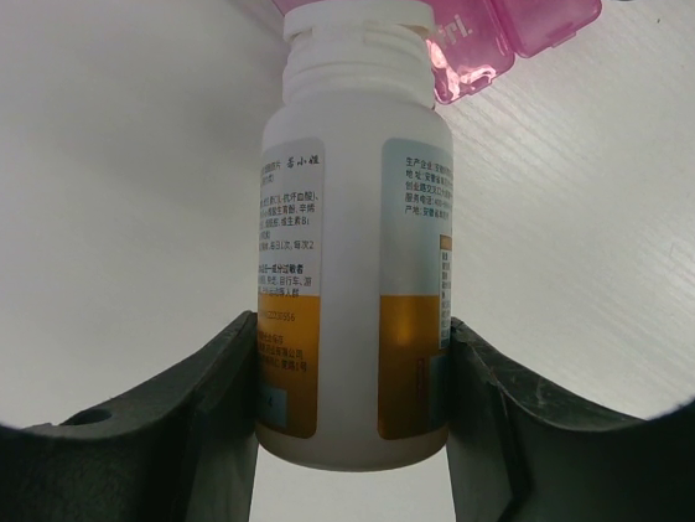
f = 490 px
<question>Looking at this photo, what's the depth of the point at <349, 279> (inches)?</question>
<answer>4.2 inches.</answer>
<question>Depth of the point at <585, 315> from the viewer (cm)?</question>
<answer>21.6 centimetres or so.</answer>
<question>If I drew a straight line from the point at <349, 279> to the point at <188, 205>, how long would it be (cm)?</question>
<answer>11.8 centimetres or so.</answer>
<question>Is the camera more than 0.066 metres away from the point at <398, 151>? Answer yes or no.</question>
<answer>yes</answer>
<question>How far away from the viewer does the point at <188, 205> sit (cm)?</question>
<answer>That's 20.1 centimetres.</answer>
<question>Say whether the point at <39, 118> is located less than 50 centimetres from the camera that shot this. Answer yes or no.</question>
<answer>yes</answer>
